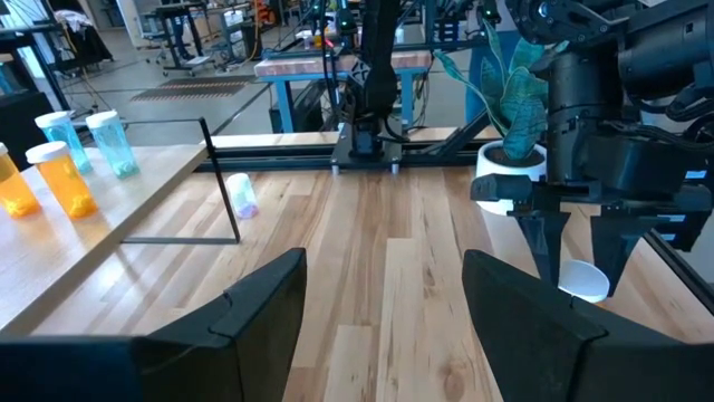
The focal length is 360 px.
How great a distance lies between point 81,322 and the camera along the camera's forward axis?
0.409 m

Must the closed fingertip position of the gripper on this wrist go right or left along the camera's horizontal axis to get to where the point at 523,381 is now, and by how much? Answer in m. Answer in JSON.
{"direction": "right", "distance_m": 0.025}

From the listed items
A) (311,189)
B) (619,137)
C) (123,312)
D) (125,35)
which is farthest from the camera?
(125,35)

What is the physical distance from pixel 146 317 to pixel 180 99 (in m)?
4.080

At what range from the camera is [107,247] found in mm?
288

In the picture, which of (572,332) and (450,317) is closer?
(572,332)

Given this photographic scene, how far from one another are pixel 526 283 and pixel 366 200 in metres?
0.500

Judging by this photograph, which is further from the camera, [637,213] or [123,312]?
[123,312]

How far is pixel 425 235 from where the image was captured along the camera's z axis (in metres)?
0.493

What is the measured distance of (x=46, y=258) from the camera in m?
0.268

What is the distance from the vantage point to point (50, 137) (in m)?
0.373

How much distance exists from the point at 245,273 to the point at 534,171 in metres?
0.396

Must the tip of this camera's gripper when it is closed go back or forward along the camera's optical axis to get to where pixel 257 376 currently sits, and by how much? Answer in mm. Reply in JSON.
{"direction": "back", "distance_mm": 44}

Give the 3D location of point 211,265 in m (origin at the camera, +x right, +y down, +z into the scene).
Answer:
(-0.195, 0.081, 0.475)

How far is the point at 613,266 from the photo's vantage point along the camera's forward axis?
0.979 feet

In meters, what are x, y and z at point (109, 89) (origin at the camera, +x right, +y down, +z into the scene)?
(-3.046, -1.392, 4.366)

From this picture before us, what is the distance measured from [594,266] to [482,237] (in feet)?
0.542

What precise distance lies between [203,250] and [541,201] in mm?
426

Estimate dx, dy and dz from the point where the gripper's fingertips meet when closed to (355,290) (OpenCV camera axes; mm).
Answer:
(-15, 81, 307)

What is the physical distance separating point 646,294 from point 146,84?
17.683ft

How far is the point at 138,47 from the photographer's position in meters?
4.834

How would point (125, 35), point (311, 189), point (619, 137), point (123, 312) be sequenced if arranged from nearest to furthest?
point (619, 137)
point (123, 312)
point (311, 189)
point (125, 35)

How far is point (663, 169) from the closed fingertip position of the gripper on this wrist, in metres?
0.230

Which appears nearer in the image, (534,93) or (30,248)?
(30,248)

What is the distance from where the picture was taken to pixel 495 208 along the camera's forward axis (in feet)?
1.689

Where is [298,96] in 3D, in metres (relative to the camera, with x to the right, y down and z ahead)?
(-0.324, -0.570, 1.917)

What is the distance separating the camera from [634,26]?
254 mm
